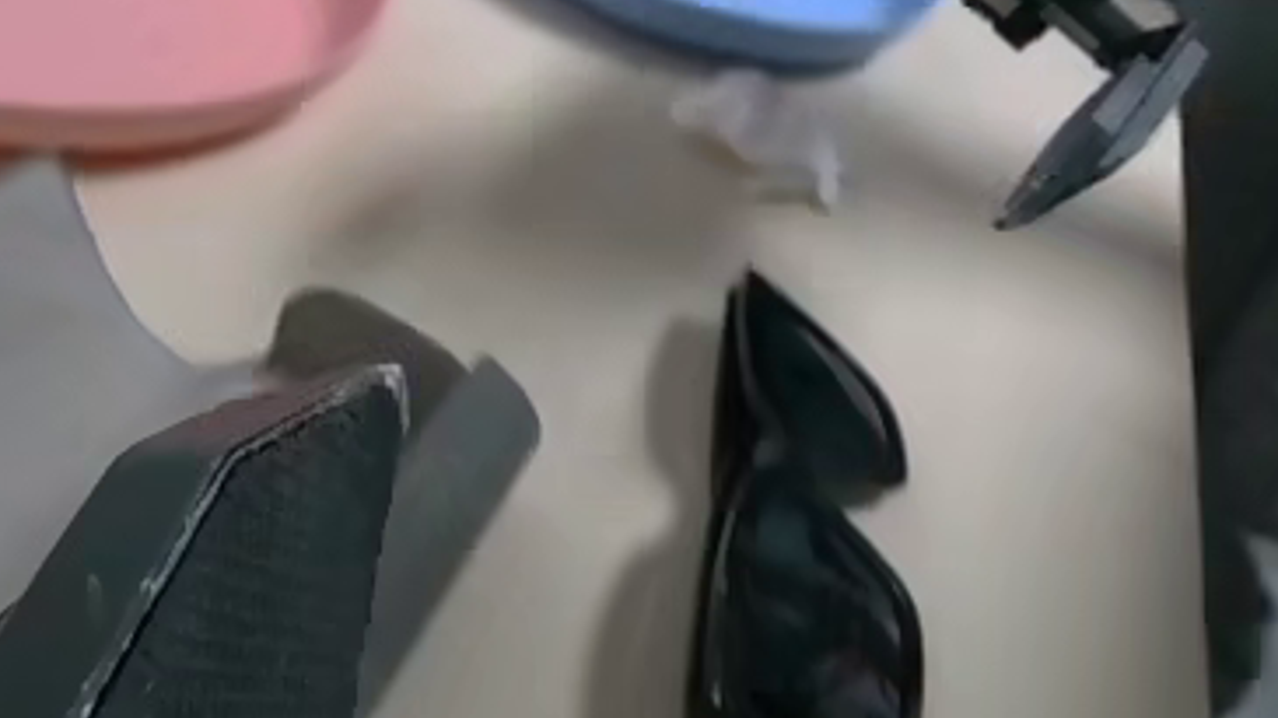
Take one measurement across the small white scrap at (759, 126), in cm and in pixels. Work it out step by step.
True size ≈ 5.6 cm
Edges: (707, 81), (839, 196)
Size in the image = √((839 − 707)² + (196 − 81)²) = 175 px
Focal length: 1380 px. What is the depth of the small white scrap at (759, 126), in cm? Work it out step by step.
Distance from the camera = focal length × true size / size in the image = 1380 × 5.6 / 175 = 44.2 cm
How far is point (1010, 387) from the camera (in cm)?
38.3
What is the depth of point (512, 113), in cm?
41.9
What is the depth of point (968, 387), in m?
0.376
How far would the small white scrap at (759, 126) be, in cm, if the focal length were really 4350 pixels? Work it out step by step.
Distance from the camera = focal length × true size / size in the image = 4350 × 5.6 / 175 = 139.2 cm
